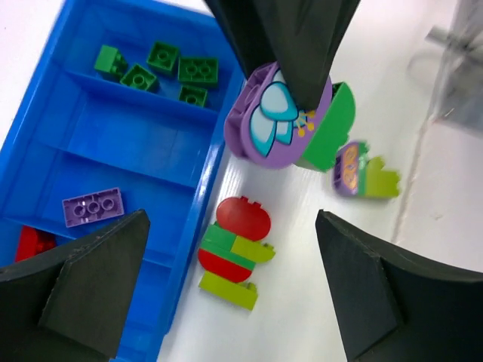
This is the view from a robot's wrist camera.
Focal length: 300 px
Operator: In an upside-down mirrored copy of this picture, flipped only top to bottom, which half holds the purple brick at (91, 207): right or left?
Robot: left
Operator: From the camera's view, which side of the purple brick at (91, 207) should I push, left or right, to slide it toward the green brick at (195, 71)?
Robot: left
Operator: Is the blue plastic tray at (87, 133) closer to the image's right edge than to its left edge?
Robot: no
